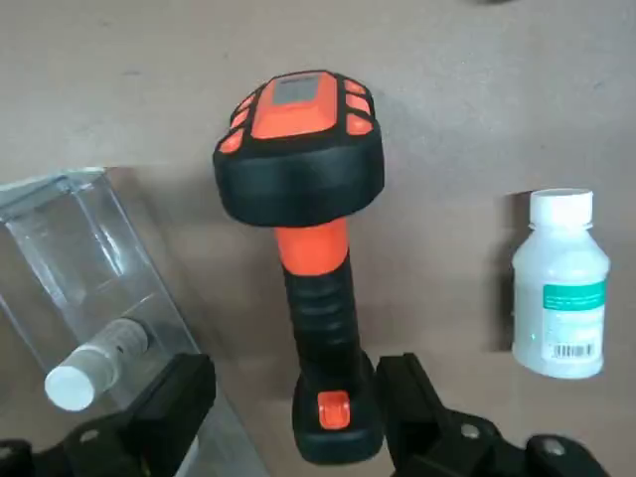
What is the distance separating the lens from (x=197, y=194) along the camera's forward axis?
0.23 metres

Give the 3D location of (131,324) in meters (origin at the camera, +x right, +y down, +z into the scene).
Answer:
(-0.124, 0.054, 0.251)

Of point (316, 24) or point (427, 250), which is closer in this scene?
point (316, 24)

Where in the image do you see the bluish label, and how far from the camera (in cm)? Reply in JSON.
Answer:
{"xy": [560, 288], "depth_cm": 19.7}

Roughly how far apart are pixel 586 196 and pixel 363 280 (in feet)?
0.42

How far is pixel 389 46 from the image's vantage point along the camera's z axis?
209mm

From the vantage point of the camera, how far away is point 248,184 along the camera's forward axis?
0.462 feet

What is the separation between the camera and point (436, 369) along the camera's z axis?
254mm

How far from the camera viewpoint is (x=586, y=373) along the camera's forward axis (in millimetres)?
203

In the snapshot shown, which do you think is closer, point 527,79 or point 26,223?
point 527,79

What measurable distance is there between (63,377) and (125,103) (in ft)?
0.51

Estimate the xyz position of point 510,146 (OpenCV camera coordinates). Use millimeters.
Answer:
(108, -55, 219)

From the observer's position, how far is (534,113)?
0.21m

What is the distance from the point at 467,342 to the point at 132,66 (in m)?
0.26

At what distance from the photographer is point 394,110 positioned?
0.713 feet

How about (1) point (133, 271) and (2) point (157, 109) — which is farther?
(1) point (133, 271)

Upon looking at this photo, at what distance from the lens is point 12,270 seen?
250mm

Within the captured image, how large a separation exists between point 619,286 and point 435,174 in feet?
0.45
